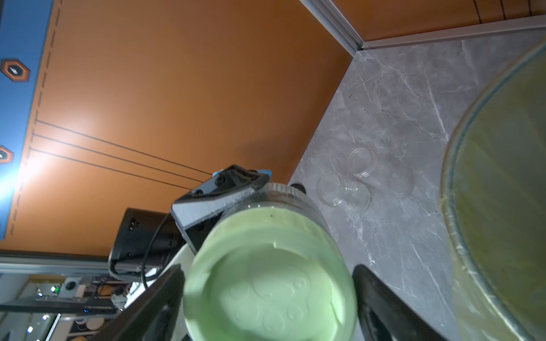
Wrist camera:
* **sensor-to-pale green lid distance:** 8.8 centimeters
